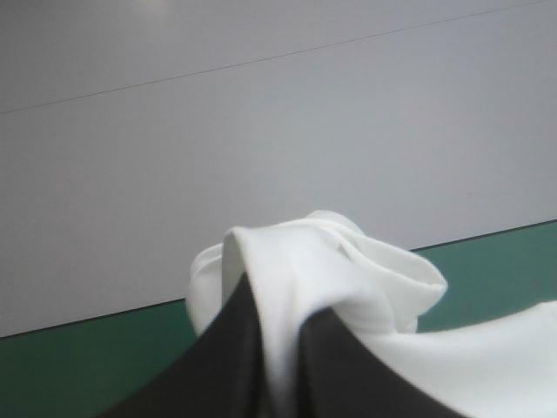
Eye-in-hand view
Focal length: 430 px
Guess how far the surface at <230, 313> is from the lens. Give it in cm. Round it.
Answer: 9 centimetres
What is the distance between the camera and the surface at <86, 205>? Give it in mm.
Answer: 402 millimetres
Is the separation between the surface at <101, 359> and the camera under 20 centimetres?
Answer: no
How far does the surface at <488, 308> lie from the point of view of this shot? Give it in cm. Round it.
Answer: 29 centimetres
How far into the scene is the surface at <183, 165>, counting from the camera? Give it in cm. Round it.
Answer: 42 centimetres
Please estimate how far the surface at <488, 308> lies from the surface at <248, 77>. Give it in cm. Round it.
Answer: 34 centimetres
